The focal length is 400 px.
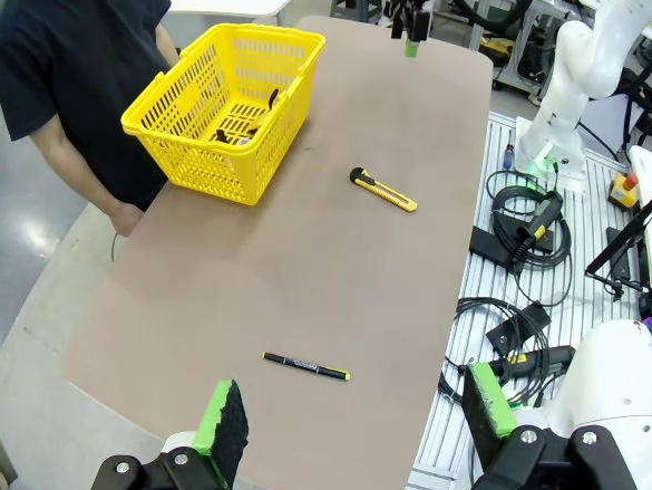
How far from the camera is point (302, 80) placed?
0.682m

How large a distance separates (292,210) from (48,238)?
173.1cm

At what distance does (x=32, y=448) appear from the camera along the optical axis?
121.7 cm

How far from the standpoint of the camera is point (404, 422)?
0.542 m

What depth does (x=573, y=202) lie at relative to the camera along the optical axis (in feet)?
3.093

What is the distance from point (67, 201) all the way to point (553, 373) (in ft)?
7.486

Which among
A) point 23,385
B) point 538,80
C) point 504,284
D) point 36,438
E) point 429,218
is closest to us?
point 429,218

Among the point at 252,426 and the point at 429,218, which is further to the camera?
the point at 429,218

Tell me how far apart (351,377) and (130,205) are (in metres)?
0.638

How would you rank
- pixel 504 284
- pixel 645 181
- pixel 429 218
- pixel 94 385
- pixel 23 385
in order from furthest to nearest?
pixel 23 385, pixel 645 181, pixel 504 284, pixel 429 218, pixel 94 385

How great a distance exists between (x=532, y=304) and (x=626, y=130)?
175.8 cm

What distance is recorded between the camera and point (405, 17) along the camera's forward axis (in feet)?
2.200

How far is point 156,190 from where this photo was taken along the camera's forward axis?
91.0 centimetres

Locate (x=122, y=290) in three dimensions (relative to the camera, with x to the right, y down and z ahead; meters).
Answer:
(-0.358, 0.078, 0.644)

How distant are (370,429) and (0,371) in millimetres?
1825

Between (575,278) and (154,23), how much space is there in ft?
3.745

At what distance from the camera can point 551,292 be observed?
2.652 feet

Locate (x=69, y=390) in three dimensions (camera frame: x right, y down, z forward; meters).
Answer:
(-1.071, 0.596, 1.367)

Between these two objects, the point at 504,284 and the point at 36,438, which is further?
the point at 36,438

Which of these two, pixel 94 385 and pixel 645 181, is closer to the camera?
pixel 94 385

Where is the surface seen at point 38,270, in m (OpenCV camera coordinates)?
(-1.443, 0.119, 1.662)

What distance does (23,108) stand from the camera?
576 millimetres

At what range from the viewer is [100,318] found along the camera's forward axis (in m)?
0.616
